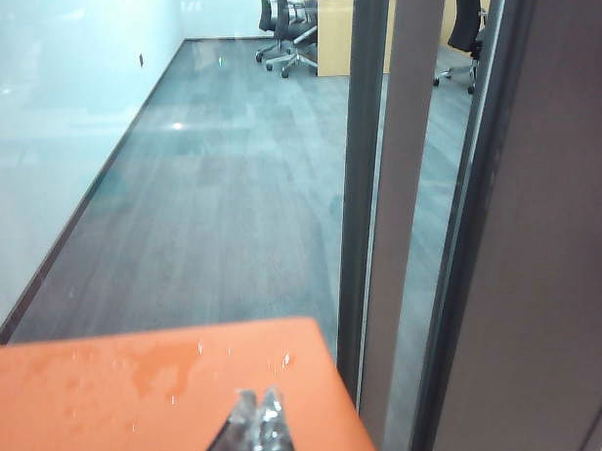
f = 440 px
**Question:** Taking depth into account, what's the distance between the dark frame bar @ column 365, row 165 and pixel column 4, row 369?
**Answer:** Just about 16.9 in.

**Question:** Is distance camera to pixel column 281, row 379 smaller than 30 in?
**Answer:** yes

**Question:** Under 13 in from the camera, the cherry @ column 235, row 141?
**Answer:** I can't find the cherry in this picture.

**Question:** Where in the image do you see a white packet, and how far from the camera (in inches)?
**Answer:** I can't answer that: there isn't a white packet in the photo.

